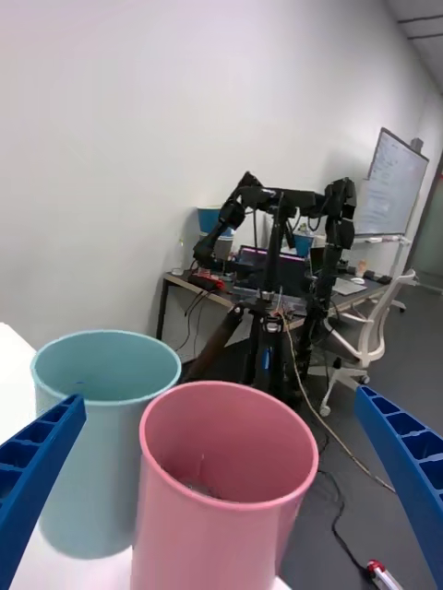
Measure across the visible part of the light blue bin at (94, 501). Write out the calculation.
Real size: about 26.3 cm
Opposite edges: (55, 546), (116, 331)
Apparent size = sqrt((116 - 55)^2 + (546 - 331)^2) = 223 px
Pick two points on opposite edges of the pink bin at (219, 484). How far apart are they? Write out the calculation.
Real size: about 13.8 cm
Opposite edges: (140, 483), (304, 492)
Apparent size = sqrt((304 - 140)^2 + (492 - 483)^2) = 164 px
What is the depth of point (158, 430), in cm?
37.6
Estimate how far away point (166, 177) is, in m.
1.817
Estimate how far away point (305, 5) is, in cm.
217.1
